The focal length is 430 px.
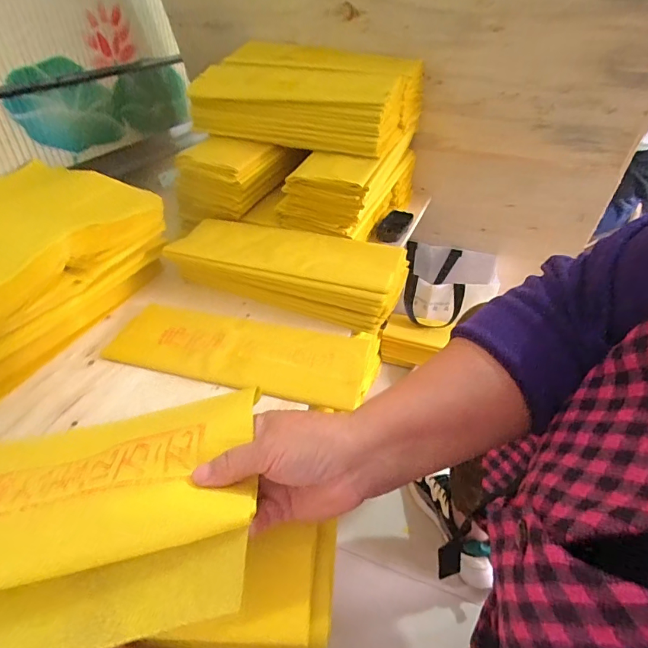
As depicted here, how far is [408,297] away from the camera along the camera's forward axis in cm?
113.3

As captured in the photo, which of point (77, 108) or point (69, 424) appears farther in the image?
point (77, 108)

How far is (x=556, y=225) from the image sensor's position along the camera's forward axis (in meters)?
0.982

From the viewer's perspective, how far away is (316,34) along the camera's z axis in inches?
35.06

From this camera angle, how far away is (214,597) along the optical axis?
218 millimetres

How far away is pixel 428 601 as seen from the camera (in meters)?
0.716

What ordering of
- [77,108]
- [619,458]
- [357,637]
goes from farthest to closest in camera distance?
[77,108], [357,637], [619,458]

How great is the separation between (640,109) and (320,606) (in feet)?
3.095

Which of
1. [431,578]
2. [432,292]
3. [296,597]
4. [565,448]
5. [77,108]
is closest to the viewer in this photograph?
[565,448]

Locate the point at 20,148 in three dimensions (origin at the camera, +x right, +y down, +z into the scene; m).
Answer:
(-0.565, -0.327, 0.794)

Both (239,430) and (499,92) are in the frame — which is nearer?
(239,430)

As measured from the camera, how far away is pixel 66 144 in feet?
2.859

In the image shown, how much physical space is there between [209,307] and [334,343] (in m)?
0.238

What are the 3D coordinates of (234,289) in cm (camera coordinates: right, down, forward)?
(-14.6, -5.6, 69.7)

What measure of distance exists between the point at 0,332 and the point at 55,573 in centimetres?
38.6

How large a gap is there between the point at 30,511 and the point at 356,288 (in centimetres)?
43.9

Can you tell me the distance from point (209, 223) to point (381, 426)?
0.593 m

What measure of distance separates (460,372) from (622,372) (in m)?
0.088

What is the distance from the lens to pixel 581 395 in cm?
27.1

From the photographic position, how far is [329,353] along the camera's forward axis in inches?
23.09

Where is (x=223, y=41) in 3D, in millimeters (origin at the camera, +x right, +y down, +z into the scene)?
(-234, -658, 995)

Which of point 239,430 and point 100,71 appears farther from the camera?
point 100,71

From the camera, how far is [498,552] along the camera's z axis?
0.794ft
